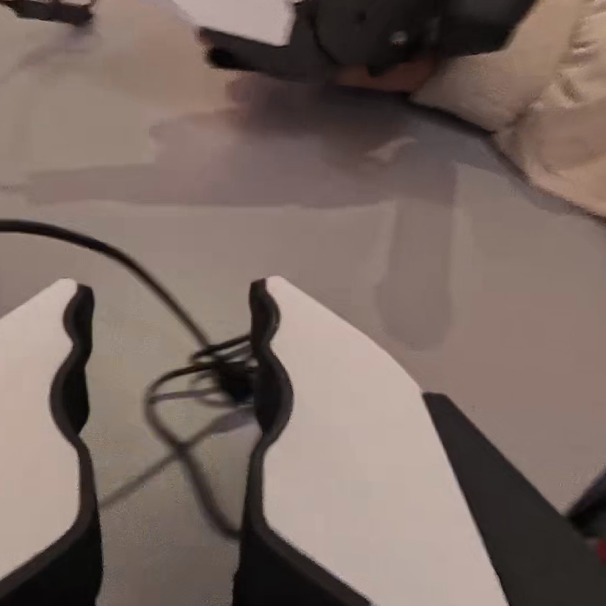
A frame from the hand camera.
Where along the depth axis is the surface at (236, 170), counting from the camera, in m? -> Roughly 0.337 m from the viewpoint.
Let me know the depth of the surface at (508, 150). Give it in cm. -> Around 37.2 cm.
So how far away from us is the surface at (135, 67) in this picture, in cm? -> Somewhere near 37.0 cm.
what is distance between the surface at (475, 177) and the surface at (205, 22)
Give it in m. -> That's roughly 0.178 m.
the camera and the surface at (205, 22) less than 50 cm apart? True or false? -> true
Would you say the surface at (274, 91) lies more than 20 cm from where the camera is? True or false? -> true
